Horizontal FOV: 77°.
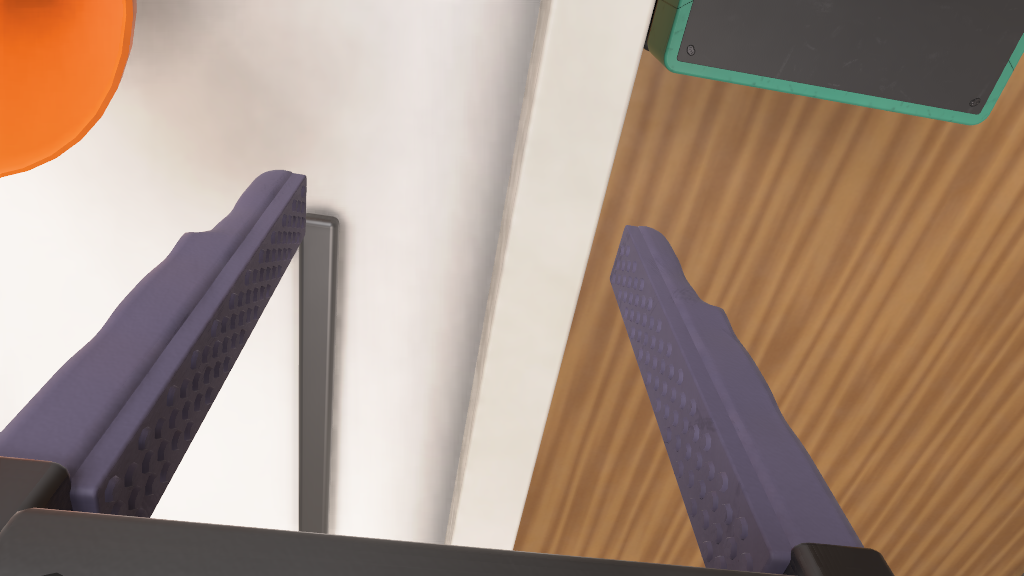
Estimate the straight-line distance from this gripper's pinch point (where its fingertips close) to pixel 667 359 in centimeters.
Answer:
6.6

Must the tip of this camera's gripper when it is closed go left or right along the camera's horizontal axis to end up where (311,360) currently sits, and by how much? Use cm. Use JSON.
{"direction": "left", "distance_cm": 8.0}

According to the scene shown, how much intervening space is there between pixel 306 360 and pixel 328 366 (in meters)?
0.010

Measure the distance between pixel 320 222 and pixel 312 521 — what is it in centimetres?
17.8

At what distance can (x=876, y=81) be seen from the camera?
0.731 metres

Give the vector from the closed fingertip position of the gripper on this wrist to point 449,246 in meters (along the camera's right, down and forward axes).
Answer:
(-0.015, -0.002, 0.108)

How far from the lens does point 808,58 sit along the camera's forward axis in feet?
2.355

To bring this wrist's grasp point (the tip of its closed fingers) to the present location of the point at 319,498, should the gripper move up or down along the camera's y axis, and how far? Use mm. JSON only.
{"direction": "down", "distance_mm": 126}

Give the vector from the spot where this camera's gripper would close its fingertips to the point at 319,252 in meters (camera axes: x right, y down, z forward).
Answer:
(-0.068, 0.001, 0.099)

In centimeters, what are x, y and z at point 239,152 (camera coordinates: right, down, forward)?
(-10.7, -5.3, 25.3)

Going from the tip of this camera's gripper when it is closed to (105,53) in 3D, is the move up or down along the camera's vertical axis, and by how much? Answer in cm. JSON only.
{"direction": "up", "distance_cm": 4.2}

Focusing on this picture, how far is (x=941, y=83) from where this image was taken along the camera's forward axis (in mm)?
733

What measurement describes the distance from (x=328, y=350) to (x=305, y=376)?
0.063 feet

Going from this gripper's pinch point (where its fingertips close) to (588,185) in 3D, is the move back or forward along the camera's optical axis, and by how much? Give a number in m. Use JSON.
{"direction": "forward", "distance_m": 0.047}

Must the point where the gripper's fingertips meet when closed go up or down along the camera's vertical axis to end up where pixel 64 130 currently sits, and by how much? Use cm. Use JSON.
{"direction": "up", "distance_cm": 2.4}

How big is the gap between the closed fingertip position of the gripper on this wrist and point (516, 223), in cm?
5.5

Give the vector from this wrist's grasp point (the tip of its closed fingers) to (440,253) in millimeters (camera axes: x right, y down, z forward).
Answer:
(-19, 0, 109)

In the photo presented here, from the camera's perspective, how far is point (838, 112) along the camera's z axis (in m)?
0.992

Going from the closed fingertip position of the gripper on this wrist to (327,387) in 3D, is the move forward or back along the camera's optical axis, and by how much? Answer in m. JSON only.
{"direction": "forward", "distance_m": 0.135}

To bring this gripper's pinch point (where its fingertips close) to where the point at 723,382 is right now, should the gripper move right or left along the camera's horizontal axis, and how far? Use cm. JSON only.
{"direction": "right", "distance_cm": 4.8}
